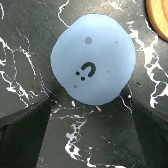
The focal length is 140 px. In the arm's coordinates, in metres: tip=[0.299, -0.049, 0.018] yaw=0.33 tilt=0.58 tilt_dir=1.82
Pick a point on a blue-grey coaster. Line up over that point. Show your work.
Blue-grey coaster: pixel (93, 59)
Spot straight below the gripper: (90, 101)
Gap right in the picture ≈ 0.003 m
Gap up in the picture ≈ 0.046 m
Picture right, in the arm's axes = (cos(yaw), sin(yaw)) = (cos(0.33), sin(0.33)) = (0.946, 0.324)
Picture up, in the arm's axes = (-sin(yaw), cos(yaw)) = (-0.324, 0.946)
Move = gap right * picture right + gap up * picture up = 0.003 * (0.946, 0.324) + 0.046 * (-0.324, 0.946) = (-0.012, 0.044) m
Target = tip + move = (0.299, -0.049) + (-0.012, 0.044) = (0.287, -0.005) m
Distance to move = sqrt((-0.012)^2 + 0.044^2) = 0.046 m
Lined up to begin with (within 0.02 m)? 0.046 >= 0.02, so no
